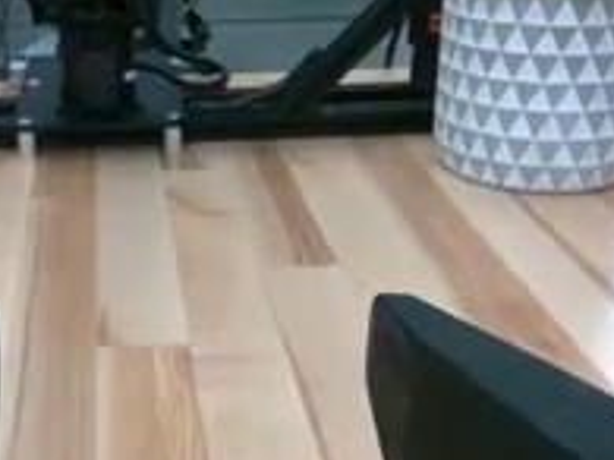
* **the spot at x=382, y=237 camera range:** 613 millimetres
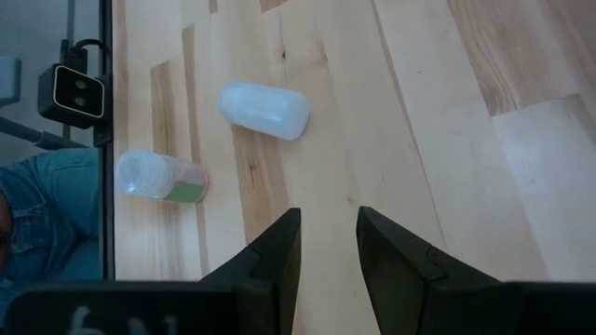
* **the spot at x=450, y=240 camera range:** 173 millimetres
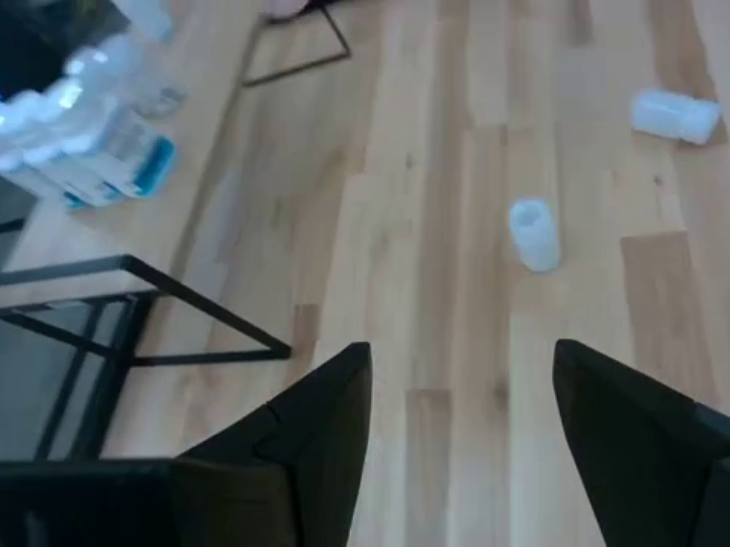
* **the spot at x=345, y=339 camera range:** 441 millimetres
